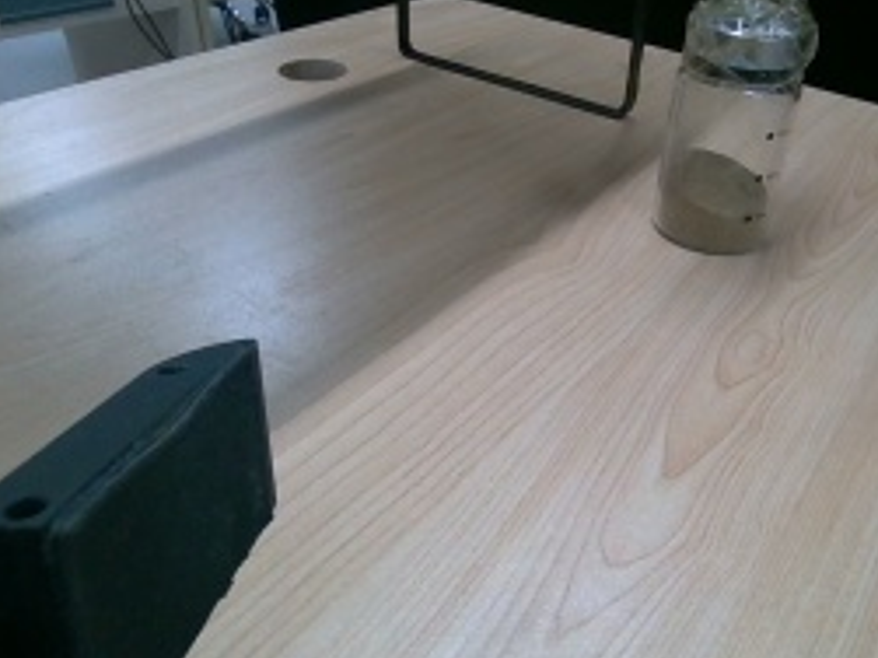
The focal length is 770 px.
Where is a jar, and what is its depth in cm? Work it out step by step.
Location: (729, 120)
Edges: (674, 98), (790, 123)
Span in pixels = √((790 − 674)² + (123 − 98)²) = 119 px
Physical span ≈ 7.2 cm
Distance from the camera = focal length × physical span ÷ span in pixels = 770 × 7.2 ÷ 119 = 46.6 cm
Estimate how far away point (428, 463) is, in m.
0.328
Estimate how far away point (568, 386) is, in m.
0.378
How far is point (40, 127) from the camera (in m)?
0.576
